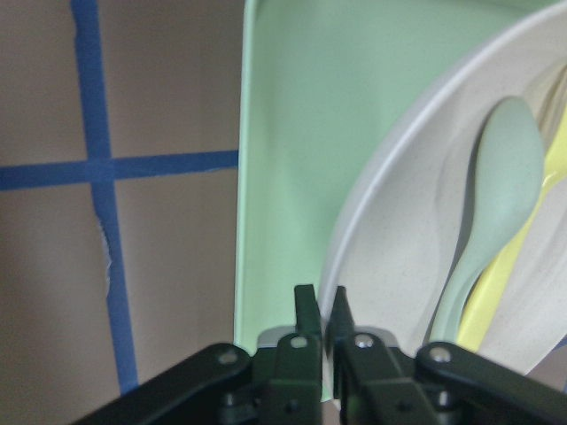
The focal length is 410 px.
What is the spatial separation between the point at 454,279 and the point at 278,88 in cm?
12.5

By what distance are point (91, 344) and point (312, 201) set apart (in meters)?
0.138

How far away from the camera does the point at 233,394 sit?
10.3 cm

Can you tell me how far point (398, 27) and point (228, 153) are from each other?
0.386ft

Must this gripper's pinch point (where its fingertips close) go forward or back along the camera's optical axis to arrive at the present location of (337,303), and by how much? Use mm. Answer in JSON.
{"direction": "back", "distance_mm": 20}

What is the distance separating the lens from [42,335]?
0.196 m

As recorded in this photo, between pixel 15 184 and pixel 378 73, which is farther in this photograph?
pixel 378 73

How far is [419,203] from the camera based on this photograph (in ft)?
0.547

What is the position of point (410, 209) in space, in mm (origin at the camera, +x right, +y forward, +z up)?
(48, 167, 1)

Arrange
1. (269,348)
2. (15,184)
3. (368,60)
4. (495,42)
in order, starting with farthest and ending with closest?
(368,60), (15,184), (495,42), (269,348)

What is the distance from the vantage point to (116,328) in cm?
21.1

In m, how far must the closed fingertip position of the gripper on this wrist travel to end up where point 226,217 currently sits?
0.083

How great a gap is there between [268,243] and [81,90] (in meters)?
0.120

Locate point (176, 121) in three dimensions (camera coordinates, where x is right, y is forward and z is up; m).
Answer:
(-0.053, 0.192, 0.042)

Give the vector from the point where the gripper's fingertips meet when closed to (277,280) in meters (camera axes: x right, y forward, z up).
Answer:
(-0.019, 0.088, -0.003)

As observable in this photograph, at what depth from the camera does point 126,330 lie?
0.214m

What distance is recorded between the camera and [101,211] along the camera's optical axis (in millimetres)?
190

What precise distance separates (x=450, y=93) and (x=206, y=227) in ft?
0.432

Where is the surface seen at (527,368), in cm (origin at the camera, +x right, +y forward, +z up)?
(13.3, 23.1, -8.8)

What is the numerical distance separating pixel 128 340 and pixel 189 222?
70mm

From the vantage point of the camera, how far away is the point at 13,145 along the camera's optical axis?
0.167 m

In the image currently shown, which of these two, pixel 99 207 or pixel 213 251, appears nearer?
pixel 99 207

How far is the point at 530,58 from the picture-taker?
5.80 inches

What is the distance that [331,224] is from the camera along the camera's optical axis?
0.823ft

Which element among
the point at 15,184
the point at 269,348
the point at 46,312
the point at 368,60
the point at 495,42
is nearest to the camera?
the point at 269,348

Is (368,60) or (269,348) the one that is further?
(368,60)

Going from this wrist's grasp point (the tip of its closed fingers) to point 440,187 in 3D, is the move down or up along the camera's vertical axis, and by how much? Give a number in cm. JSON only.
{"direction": "up", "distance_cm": 4.8}
